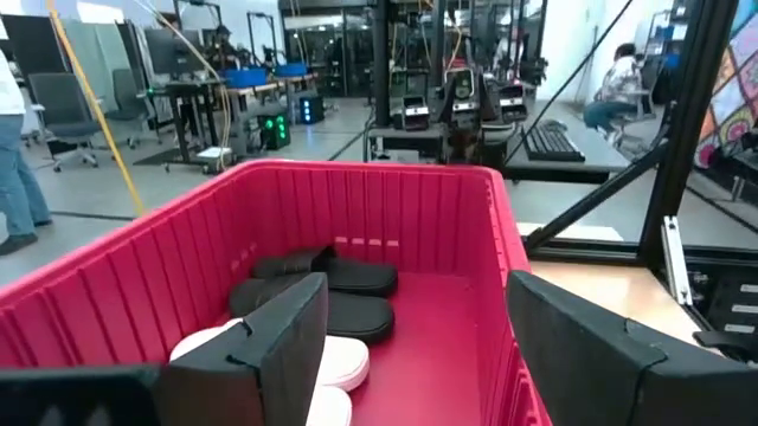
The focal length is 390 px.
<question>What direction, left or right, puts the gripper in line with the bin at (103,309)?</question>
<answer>Left.</answer>
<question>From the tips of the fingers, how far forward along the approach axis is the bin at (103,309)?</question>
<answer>24.1 centimeters.</answer>
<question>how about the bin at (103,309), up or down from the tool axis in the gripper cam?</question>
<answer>Down.</answer>
